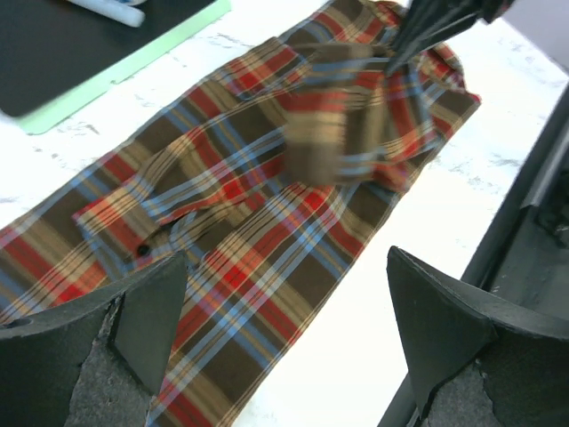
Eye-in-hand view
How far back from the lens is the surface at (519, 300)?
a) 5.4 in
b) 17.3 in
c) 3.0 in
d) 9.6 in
b) 17.3 in
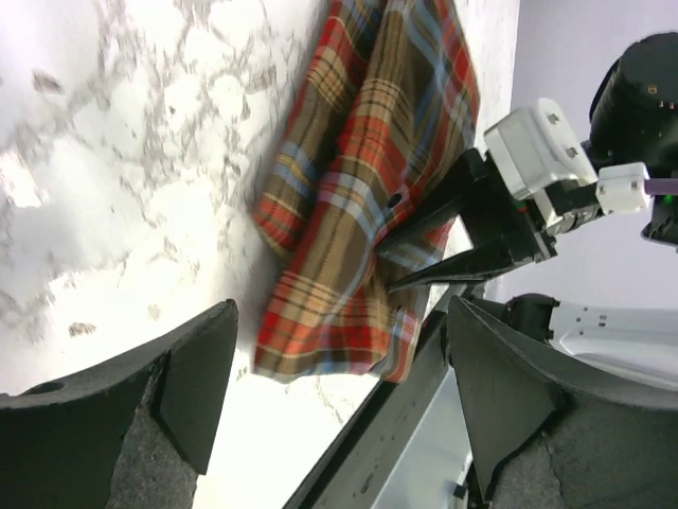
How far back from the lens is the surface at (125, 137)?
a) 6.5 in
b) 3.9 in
a) 6.5 in
